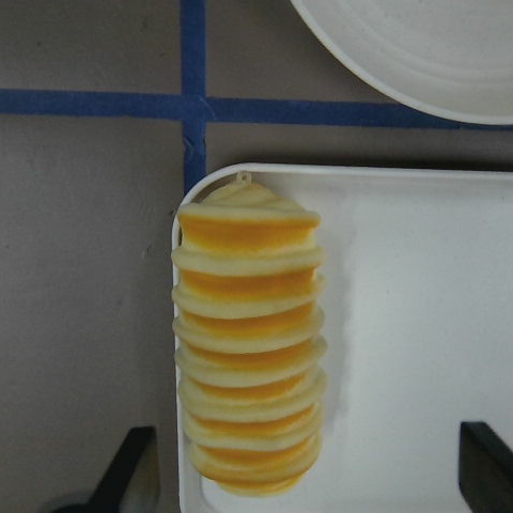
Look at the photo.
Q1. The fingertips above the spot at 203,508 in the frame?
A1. Yes

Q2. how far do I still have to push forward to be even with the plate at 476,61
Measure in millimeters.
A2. About 56 mm

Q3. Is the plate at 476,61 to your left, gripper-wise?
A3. No

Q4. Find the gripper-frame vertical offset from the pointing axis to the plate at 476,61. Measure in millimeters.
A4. 131 mm up

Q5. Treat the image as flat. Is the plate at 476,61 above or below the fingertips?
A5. Above

